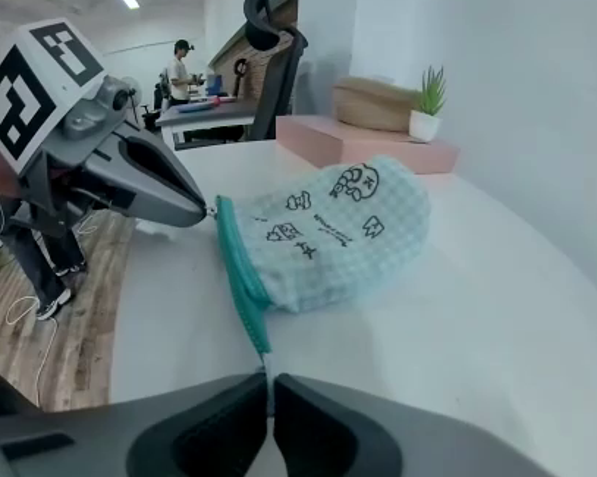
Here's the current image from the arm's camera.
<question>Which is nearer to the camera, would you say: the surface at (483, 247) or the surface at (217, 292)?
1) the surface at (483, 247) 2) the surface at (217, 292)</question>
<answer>2) the surface at (217, 292)</answer>
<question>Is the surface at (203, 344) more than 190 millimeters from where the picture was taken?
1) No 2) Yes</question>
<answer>1) No</answer>
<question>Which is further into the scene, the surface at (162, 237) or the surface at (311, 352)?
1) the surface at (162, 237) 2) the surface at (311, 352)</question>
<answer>1) the surface at (162, 237)</answer>
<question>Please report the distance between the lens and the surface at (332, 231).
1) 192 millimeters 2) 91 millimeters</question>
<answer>1) 192 millimeters</answer>
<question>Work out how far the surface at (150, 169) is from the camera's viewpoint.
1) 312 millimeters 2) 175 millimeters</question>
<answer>2) 175 millimeters</answer>
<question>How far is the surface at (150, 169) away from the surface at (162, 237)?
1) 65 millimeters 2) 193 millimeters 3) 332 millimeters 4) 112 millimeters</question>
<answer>1) 65 millimeters</answer>
